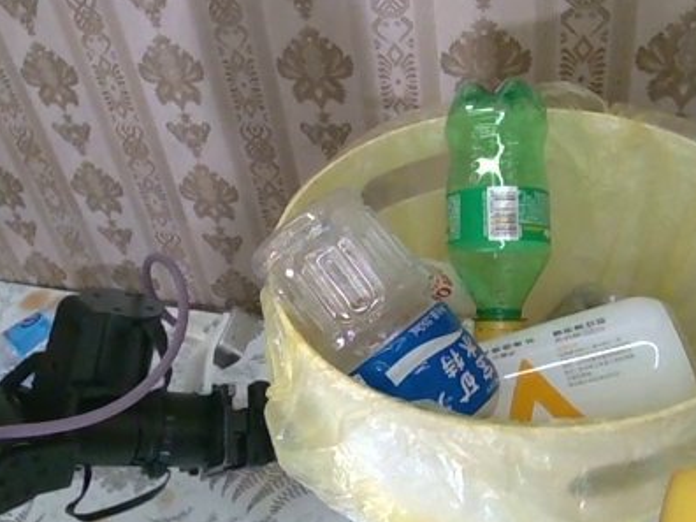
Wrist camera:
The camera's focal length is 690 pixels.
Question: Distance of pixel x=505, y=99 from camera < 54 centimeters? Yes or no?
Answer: Yes.

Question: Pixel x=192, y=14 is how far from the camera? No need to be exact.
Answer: It's roughly 58 centimeters from the lens.

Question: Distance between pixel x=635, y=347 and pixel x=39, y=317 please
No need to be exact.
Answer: I get 64 centimeters.

